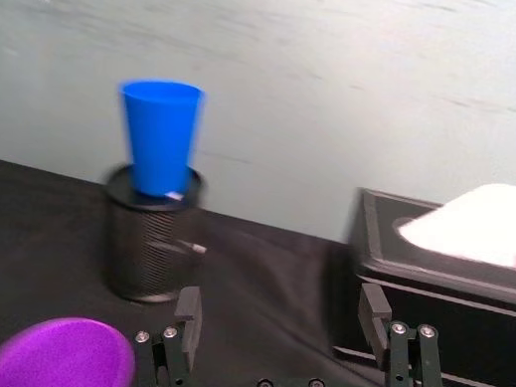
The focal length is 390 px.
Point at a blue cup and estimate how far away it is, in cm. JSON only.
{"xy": [163, 108], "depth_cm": 27.5}
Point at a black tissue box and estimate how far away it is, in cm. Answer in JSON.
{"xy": [501, 319], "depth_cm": 26.6}
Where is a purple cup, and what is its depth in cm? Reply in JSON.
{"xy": [50, 372], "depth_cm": 20.1}
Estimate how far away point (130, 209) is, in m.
0.297
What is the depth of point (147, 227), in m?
0.304
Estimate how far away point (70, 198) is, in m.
0.464
